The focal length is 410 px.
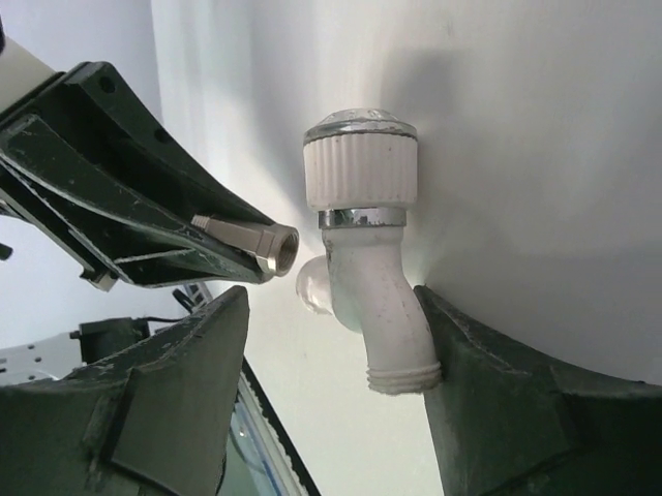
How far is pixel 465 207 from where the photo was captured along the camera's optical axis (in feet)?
0.42

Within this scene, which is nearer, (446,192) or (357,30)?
(446,192)

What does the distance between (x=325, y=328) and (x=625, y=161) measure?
173 millimetres

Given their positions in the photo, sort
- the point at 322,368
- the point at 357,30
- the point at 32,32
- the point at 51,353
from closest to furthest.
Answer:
the point at 357,30 → the point at 322,368 → the point at 51,353 → the point at 32,32

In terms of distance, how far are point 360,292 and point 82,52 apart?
0.67 meters

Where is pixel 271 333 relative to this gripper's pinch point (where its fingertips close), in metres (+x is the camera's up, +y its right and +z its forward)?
(-0.051, -0.048, 0.170)

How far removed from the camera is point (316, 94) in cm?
20.1

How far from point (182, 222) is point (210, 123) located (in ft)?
0.72

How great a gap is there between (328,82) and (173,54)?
15.05 inches

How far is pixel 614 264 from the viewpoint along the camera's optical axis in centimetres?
9.3

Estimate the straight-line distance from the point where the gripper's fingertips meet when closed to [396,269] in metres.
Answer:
0.04

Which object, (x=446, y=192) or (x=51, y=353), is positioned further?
(x=51, y=353)

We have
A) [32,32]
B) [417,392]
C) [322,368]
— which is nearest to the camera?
[417,392]

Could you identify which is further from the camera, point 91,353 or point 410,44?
point 91,353

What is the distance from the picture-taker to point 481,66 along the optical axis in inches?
4.55

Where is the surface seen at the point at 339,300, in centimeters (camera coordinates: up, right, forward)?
(-1.6, 0.2, 12.6)

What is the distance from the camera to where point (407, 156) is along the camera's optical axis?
12.1cm

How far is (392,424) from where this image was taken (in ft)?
0.61

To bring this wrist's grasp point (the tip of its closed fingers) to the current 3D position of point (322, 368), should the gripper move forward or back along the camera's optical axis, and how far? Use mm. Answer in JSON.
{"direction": "forward", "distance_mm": 96}

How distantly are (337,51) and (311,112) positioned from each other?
36 mm

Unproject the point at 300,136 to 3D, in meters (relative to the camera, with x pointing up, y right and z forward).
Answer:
(0.061, -0.019, 0.223)

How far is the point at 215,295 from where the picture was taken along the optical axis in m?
0.48

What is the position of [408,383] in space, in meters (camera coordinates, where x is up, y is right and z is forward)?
(-0.037, 0.020, 0.108)

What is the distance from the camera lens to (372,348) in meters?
0.11

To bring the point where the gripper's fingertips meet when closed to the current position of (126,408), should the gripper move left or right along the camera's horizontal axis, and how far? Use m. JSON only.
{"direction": "left", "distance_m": 0.030}

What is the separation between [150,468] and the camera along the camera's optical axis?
0.07 metres

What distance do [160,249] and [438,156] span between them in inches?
5.84
